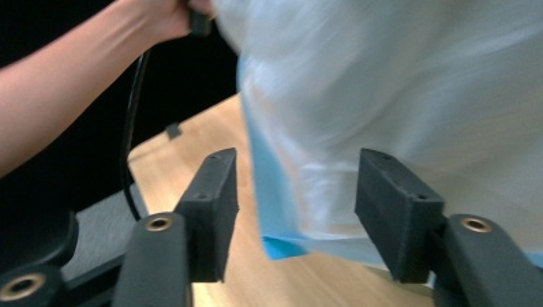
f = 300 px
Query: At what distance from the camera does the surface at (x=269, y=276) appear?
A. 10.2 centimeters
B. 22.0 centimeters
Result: B. 22.0 centimeters
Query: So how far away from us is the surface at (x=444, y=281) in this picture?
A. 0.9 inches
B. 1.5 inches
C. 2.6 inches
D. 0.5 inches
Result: C. 2.6 inches
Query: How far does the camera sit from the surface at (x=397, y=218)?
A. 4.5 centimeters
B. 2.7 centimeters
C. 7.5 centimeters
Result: C. 7.5 centimeters
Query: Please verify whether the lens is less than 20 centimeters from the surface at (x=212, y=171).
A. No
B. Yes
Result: B. Yes
